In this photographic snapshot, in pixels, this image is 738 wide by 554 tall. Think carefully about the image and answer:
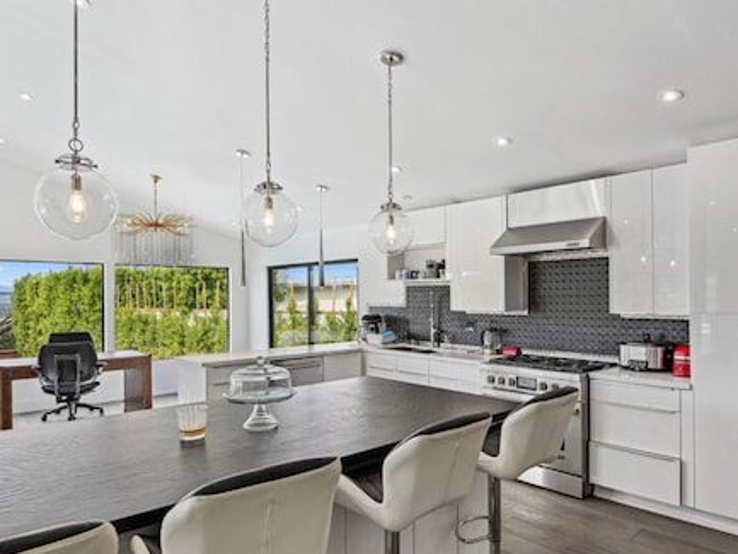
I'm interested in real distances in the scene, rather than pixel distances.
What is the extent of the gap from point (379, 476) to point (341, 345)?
3833 millimetres

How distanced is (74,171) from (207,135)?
112 inches

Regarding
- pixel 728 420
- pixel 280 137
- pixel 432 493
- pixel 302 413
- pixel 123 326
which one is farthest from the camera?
pixel 123 326

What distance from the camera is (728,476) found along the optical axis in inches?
115

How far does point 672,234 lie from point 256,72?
306cm

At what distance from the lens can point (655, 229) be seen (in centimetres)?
350

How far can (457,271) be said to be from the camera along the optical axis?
486cm

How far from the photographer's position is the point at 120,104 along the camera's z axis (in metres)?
4.43

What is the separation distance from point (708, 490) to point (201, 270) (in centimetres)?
707

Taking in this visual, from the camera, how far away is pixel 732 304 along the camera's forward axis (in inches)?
117

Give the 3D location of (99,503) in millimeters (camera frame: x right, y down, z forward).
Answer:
(-726, 616, 1399)

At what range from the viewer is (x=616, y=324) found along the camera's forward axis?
403 cm

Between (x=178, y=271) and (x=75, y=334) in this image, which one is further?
(x=178, y=271)

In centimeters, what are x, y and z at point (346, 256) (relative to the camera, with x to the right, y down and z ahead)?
(-28, -26, 666)

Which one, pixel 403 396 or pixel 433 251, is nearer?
pixel 403 396

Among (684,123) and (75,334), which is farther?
(75,334)

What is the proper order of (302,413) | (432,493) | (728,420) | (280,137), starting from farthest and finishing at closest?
(280,137) > (728,420) > (302,413) > (432,493)

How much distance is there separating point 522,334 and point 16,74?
4.76m

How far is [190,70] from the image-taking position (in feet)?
12.0

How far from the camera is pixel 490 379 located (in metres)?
4.20

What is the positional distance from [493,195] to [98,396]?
5856 mm

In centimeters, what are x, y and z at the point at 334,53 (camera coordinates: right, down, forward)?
(-20, -133, 311)

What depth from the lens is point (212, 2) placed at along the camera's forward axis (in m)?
2.88
